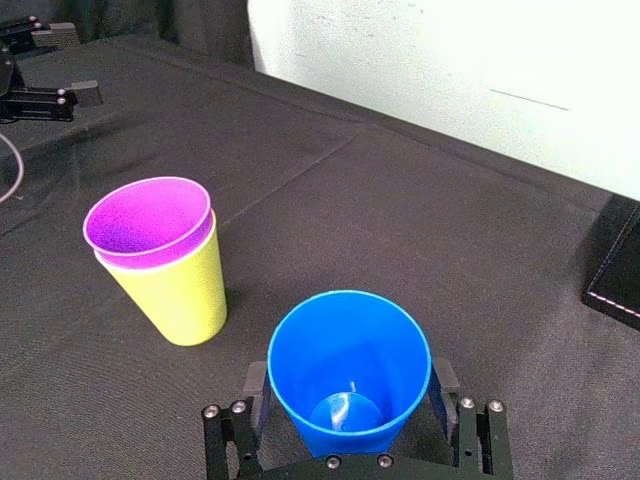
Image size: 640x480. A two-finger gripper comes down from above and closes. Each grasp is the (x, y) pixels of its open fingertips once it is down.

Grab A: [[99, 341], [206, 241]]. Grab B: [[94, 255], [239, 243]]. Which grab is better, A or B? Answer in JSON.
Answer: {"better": "B", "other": "finger_hits_object"}

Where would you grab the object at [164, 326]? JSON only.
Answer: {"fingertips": [[86, 282], [236, 226]]}

